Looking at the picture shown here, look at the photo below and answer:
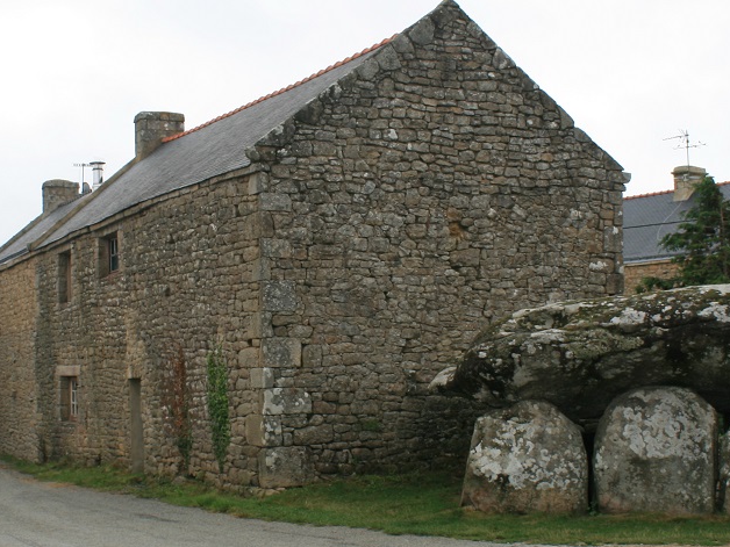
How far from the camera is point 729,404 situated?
426 inches

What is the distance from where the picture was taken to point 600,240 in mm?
15691

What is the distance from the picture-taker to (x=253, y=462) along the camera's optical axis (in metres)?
13.2

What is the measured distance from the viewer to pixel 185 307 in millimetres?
15035

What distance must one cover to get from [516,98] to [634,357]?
5694mm

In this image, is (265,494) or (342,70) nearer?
(265,494)

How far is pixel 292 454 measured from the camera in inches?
516

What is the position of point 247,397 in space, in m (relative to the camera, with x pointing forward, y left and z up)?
(13.42, 1.46, -1.53)

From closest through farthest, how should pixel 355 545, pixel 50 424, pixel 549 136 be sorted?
pixel 355 545
pixel 549 136
pixel 50 424

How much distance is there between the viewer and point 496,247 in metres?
14.8

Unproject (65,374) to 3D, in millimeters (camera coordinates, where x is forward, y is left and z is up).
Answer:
(20045, 5518, -1863)

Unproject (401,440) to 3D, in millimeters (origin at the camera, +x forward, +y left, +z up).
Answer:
(13847, -466, -2131)

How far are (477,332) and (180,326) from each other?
4116 mm

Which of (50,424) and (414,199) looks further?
(50,424)

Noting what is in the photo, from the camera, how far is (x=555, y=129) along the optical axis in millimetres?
15417

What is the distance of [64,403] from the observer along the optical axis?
20360 mm

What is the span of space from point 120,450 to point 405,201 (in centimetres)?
666

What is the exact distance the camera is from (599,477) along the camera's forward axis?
10.5 m

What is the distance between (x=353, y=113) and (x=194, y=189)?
2.52 metres

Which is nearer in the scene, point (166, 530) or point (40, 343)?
point (166, 530)

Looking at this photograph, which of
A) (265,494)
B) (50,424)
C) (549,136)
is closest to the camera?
(265,494)

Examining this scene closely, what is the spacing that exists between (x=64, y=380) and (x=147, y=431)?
15.9ft

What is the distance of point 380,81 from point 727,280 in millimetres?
8337
